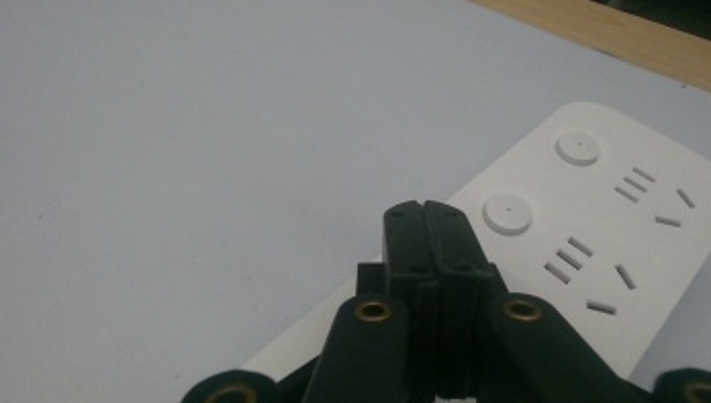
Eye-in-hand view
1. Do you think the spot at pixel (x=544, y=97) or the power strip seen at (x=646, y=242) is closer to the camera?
The power strip seen at (x=646, y=242).
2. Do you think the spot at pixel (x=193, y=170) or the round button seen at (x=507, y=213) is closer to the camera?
The round button seen at (x=507, y=213).
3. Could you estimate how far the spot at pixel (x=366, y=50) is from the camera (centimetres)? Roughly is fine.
24 cm.
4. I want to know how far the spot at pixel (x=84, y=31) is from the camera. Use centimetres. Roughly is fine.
25 cm.
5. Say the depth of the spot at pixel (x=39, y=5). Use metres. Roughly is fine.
0.27 m.
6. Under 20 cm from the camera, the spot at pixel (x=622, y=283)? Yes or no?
Yes.
